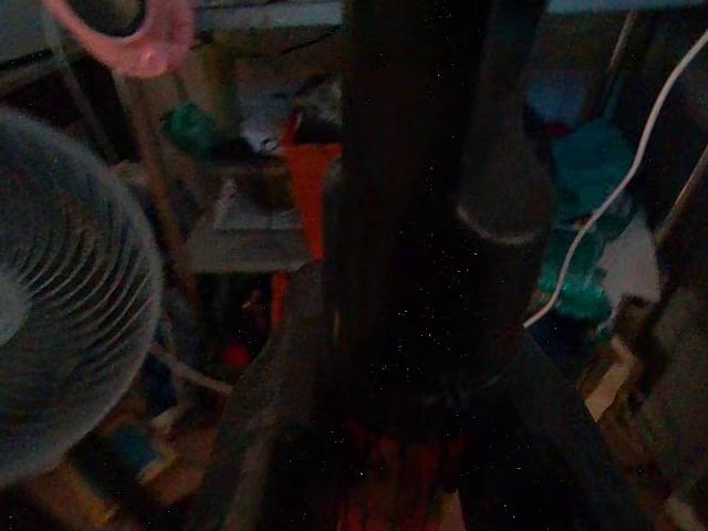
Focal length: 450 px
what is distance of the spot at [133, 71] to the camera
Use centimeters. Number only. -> 49.9
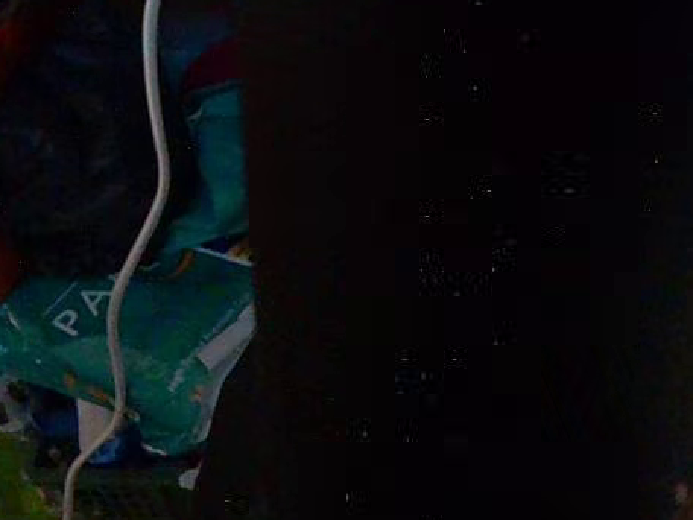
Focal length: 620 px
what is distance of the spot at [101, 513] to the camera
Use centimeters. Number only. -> 70.9
